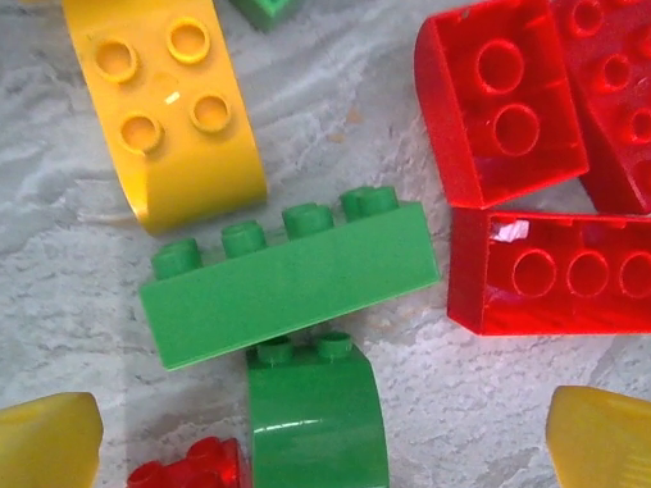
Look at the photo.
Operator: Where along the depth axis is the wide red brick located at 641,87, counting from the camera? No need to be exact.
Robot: ~13 cm
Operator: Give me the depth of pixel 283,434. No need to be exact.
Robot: ~12 cm
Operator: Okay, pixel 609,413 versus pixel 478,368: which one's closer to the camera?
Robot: pixel 609,413
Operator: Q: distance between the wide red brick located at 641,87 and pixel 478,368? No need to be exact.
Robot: ~9 cm
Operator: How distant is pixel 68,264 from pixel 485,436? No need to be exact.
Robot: ~13 cm
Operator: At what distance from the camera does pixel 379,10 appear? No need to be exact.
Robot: ~14 cm
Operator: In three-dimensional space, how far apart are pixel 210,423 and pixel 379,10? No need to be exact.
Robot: ~12 cm
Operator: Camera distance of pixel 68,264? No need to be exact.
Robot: ~13 cm
